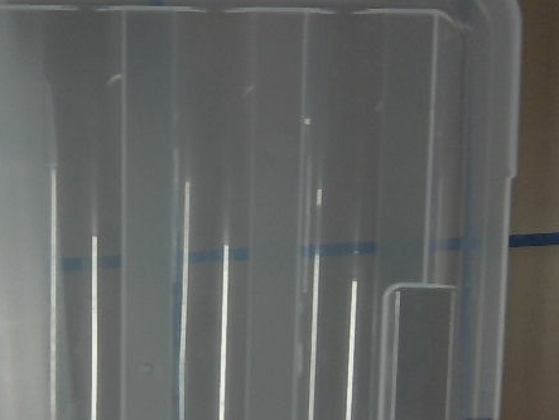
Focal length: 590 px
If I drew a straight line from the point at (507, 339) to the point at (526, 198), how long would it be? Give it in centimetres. approx. 11.5 centimetres
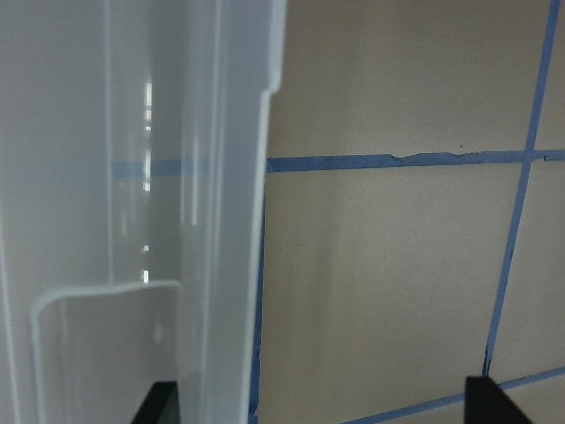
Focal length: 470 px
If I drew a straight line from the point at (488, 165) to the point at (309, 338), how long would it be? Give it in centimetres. approx. 20.2 centimetres
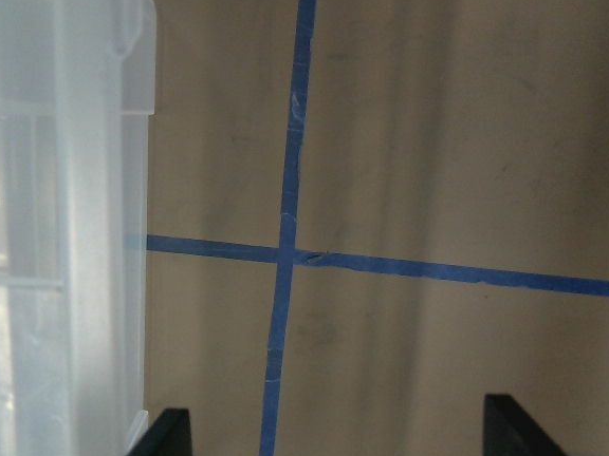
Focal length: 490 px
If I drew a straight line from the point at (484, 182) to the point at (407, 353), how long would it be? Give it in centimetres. approx. 11.5 centimetres
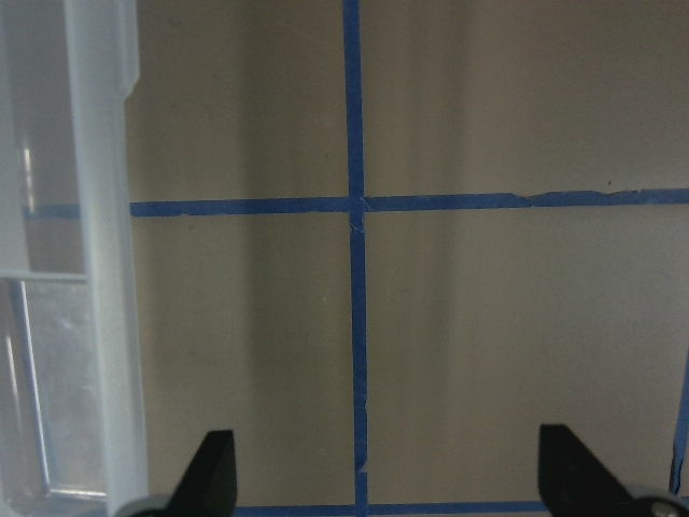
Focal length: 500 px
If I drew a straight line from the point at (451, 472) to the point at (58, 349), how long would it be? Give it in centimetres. approx. 29.3 centimetres
